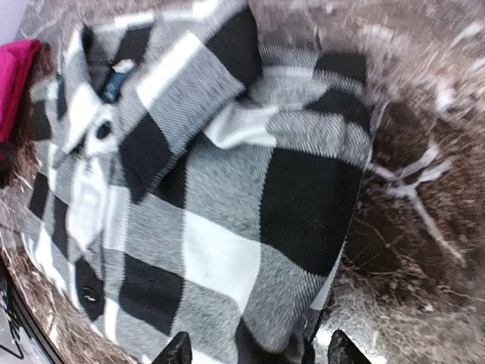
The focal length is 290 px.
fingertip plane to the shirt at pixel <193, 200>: 1.7 inches
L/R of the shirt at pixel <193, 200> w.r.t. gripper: Left
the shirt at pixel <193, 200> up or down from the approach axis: Up
